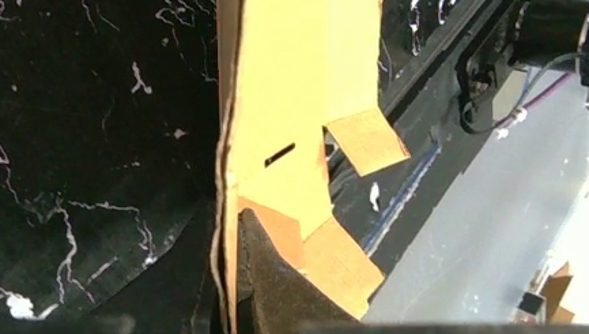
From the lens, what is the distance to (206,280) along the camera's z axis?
3.69 inches

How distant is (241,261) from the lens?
10.3cm

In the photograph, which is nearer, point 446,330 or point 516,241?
point 446,330

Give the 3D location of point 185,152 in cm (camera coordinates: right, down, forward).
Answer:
(-5.1, -0.7, 27.0)

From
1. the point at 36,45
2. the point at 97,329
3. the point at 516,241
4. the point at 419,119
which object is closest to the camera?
the point at 97,329

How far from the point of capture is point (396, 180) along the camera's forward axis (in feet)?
1.495

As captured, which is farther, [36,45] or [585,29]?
[585,29]

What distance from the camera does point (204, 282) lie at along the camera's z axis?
93mm

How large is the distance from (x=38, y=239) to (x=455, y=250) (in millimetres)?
456

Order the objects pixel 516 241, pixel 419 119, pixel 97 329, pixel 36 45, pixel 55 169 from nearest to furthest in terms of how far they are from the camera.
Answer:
pixel 97 329, pixel 36 45, pixel 55 169, pixel 419 119, pixel 516 241

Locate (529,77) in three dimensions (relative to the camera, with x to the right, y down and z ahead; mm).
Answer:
(228, -88, 594)

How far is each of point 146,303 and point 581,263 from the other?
285.9cm

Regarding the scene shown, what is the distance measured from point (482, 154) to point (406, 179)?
0.143 metres

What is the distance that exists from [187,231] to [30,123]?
11.4cm

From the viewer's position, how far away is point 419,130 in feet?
1.519

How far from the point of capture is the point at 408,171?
466 millimetres

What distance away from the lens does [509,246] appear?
744 millimetres

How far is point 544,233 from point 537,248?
0.092 feet

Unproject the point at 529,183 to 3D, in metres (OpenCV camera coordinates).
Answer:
(0.278, 0.019, 0.732)

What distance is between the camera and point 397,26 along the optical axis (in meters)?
0.388

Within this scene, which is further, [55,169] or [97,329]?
[55,169]

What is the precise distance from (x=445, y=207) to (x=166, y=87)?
355 mm

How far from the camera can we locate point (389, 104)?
1.346 ft
